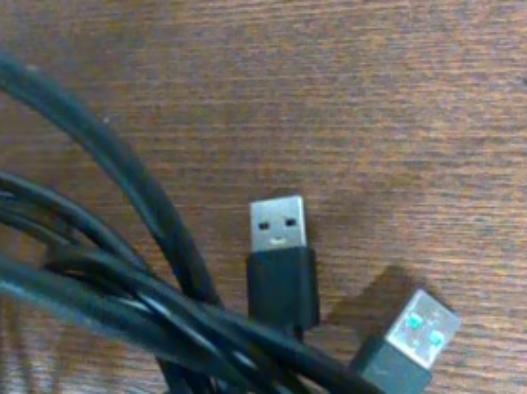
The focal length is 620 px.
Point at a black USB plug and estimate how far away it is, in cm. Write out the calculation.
Position in the image: (283, 298)
Opposite edges: (247, 269), (313, 263)
Size in the image = √((313 - 247)² + (269 - 263)²) = 66 px
Physical size ≈ 1.5 cm
Depth = focal length · physical size / size in the image = 620 · 1.5 / 66 = 14.1 cm
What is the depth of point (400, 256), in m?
0.14
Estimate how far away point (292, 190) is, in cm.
14.3
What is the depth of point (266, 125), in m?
0.15
